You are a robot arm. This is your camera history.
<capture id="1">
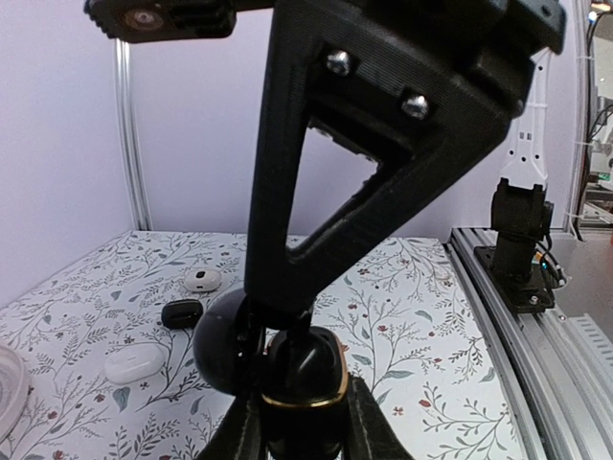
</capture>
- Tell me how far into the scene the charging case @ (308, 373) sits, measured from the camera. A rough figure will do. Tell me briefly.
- About 3 inches from the camera.
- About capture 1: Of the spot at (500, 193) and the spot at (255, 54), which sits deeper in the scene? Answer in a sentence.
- It would be the spot at (255, 54).
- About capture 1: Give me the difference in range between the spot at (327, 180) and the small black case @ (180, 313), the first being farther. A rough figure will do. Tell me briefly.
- Roughly 11 inches farther from the camera.
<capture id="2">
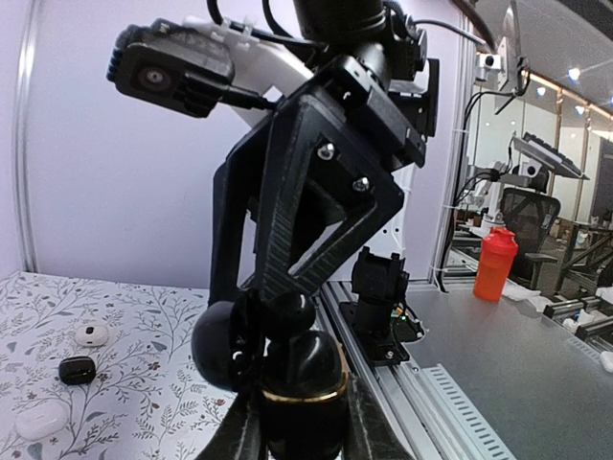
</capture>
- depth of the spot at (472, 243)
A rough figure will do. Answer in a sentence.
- It's 46 inches away.
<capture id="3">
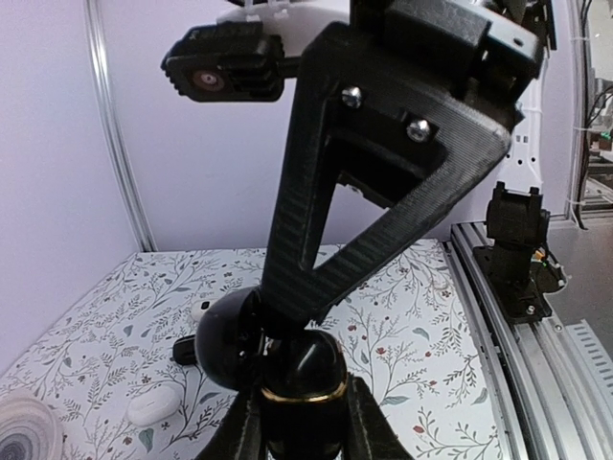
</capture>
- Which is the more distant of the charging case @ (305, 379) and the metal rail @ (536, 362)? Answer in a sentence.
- The metal rail is further.
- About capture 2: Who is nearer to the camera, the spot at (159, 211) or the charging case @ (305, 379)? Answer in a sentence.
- The charging case @ (305, 379) is closer.
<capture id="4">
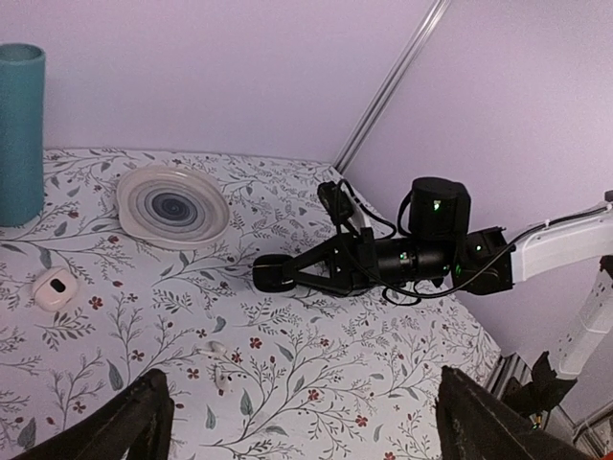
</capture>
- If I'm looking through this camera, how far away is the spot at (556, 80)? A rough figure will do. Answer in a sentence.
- I'd say 21 inches.
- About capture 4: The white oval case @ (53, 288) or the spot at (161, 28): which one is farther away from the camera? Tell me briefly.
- the spot at (161, 28)
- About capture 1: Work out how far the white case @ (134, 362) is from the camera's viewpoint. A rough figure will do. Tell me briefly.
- Approximately 11 inches.
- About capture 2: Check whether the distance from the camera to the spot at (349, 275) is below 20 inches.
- no
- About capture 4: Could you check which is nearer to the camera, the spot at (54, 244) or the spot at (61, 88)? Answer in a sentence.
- The spot at (54, 244) is the nearer one.
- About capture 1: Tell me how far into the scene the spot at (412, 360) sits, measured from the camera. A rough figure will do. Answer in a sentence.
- That's 12 inches.
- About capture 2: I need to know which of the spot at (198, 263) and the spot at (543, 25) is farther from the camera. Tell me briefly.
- Farther: the spot at (543, 25)
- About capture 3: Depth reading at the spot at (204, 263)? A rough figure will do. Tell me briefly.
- Approximately 25 inches.
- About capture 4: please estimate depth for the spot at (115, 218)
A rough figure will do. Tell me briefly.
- Roughly 16 inches from the viewpoint.
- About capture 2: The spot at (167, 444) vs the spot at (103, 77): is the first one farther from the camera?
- no
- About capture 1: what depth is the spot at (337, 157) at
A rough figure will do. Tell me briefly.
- 25 inches.
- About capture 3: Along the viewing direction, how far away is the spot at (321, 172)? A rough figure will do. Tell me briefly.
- Close to 4 inches.
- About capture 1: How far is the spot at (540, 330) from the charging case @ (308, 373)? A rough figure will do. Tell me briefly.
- About 15 inches.
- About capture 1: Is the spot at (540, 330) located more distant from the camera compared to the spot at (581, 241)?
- no
